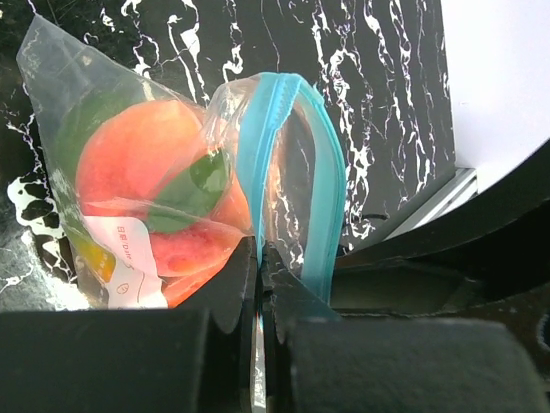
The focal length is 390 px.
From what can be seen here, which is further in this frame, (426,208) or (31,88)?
(426,208)

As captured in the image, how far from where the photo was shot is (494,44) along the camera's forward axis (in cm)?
56.6

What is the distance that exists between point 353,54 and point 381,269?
0.34 meters

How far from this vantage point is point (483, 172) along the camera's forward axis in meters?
0.68

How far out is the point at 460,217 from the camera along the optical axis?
4.96 inches

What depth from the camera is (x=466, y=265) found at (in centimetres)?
13.0

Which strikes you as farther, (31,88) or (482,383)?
(31,88)

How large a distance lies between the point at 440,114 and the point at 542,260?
0.51 meters

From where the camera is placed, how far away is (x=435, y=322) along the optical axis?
0.04 metres

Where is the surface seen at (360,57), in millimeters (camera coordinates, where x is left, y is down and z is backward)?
(-94, -165, -430)

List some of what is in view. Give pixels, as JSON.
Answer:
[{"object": "food", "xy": [144, 171]}, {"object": "light blue zipper", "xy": [328, 206]}]

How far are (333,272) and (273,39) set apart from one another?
0.25m

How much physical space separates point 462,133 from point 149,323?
0.72 metres

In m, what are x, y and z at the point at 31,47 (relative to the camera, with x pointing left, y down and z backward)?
(0.140, -0.091, -0.216)

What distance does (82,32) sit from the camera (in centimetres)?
23.4

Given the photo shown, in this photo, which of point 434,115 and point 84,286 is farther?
point 434,115

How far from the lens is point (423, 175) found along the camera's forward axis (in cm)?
55.9

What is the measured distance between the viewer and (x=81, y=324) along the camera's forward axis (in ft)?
0.11
